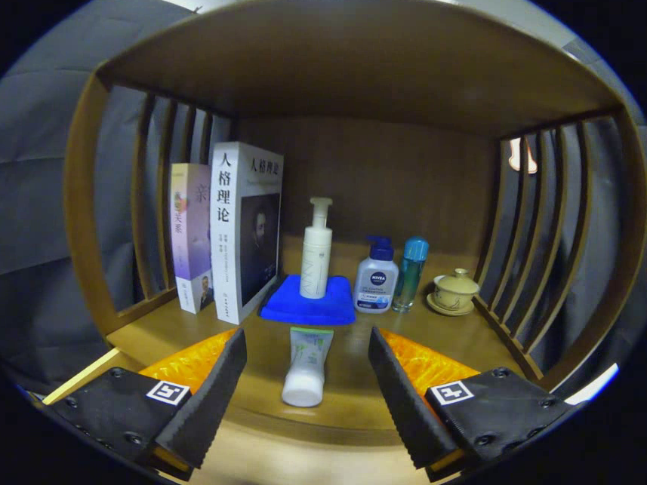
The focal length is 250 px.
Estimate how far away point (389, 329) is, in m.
0.325
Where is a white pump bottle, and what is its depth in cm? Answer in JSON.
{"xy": [315, 250], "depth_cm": 36.7}
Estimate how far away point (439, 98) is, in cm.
25.2
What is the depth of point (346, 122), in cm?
41.8
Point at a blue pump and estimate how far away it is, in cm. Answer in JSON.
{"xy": [375, 275], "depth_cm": 35.0}
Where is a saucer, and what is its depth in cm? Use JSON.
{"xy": [451, 310], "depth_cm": 34.7}
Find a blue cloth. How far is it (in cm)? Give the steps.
Location: (308, 302)
Opposite edges: (269, 299), (351, 301)
Size in the image = √((351 − 269)² + (301 − 299)²) = 82 px
Real size ≈ 12.5 cm
Depth = focal length × real size / size in the image = 250 × 12.5 / 82 = 38.1 cm
